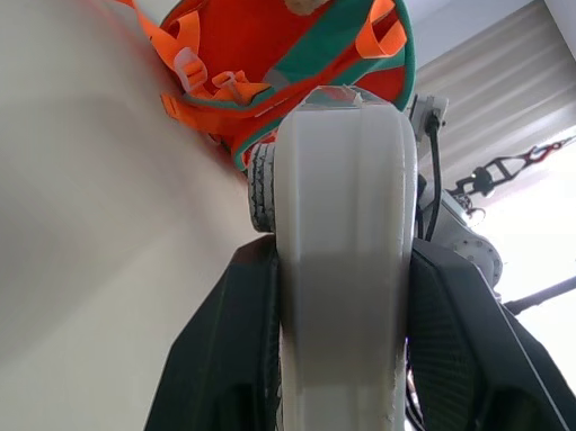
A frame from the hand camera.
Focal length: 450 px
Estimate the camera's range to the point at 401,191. 3.1 inches
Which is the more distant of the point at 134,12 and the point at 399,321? The point at 134,12
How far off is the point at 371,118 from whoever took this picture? 3.2 inches
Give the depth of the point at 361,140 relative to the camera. 3.2 inches
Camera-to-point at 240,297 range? 2.9 inches
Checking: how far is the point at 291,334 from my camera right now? 3.5 inches
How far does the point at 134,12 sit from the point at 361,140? 15.6 inches
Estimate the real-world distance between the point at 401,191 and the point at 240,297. 1.3 inches
